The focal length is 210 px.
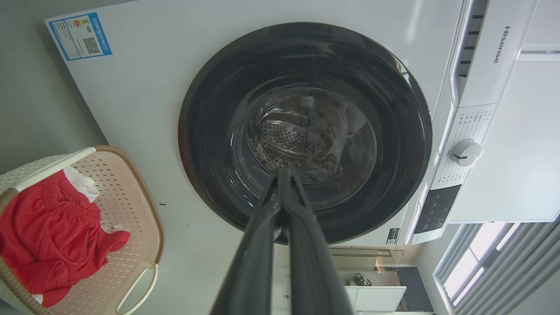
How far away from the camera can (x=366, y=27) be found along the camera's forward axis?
1.029ft

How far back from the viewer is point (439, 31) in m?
0.304

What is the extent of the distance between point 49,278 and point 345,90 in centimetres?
59.1

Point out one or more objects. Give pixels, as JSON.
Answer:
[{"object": "slatted window", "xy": [477, 256]}]

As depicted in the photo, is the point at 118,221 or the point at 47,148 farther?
the point at 118,221

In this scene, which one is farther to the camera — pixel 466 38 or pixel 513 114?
pixel 513 114

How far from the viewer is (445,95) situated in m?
0.356

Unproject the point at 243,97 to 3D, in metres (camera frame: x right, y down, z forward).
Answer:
(-0.066, -0.127, 0.387)

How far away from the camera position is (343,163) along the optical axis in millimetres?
468

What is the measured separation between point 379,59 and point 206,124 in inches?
12.21

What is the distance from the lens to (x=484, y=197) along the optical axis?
1.722ft

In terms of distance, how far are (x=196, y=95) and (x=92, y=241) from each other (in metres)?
0.362

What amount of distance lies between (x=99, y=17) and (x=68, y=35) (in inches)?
3.08

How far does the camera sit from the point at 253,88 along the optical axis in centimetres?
37.7

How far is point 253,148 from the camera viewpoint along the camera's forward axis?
0.482 m

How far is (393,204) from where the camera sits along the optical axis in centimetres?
44.3

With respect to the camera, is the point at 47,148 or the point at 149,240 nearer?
the point at 47,148

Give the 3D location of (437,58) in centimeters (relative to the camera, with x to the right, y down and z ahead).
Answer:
(24.6, -17.1, 32.4)
